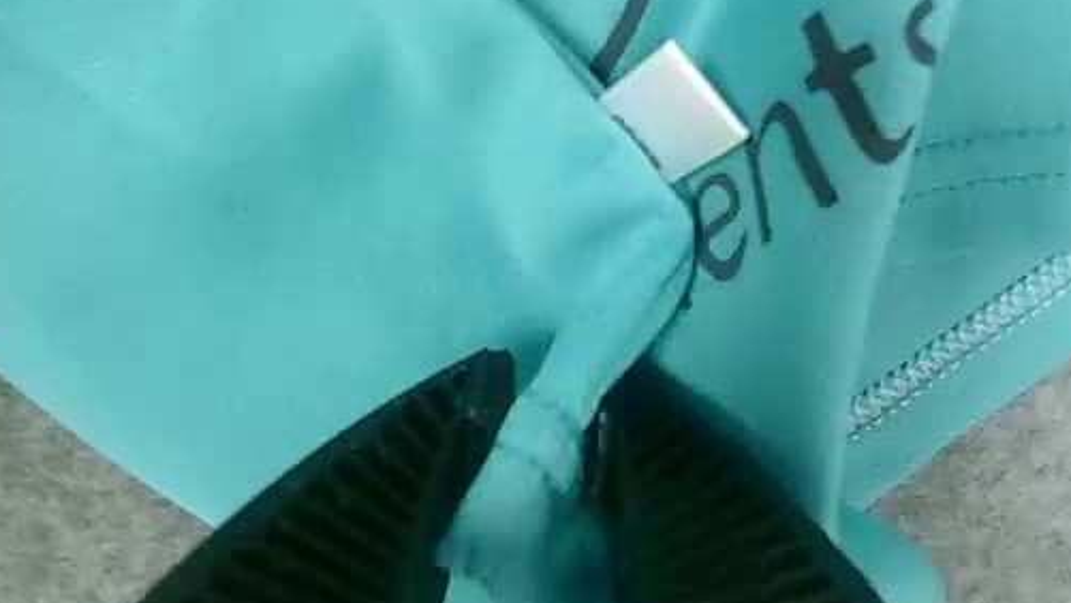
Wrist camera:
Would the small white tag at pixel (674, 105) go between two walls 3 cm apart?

Yes

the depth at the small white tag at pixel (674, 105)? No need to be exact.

It's about 5 in away.

